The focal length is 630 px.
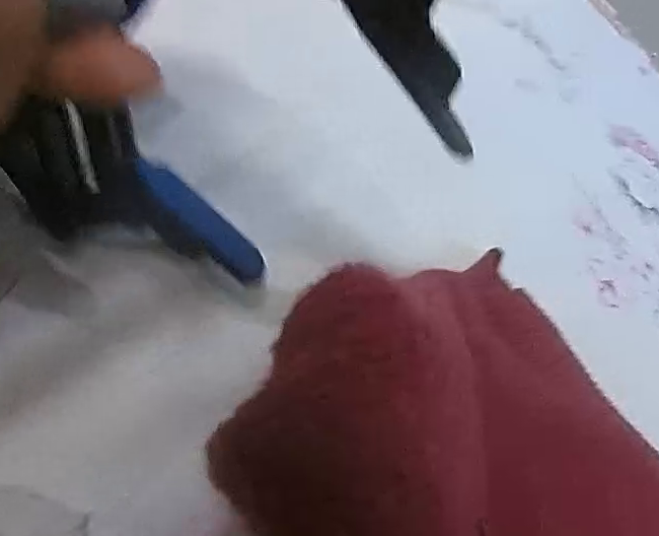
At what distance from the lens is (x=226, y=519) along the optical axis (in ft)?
0.511

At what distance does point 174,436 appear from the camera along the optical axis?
6.43 inches

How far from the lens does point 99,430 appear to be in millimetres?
152

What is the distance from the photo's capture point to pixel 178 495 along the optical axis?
0.503ft

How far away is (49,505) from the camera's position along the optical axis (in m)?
0.135

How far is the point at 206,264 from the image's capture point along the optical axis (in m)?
0.207

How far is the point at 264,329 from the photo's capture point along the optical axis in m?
0.203

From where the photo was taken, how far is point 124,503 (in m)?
0.144

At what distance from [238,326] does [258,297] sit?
0.050 feet

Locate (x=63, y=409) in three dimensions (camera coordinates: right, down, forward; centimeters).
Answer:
(-7.1, 3.4, 15.0)

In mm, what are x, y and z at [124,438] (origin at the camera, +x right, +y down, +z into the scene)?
(-56, 43, 154)

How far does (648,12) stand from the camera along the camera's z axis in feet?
4.561

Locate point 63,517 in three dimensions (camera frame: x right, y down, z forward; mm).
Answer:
(-68, 57, 135)
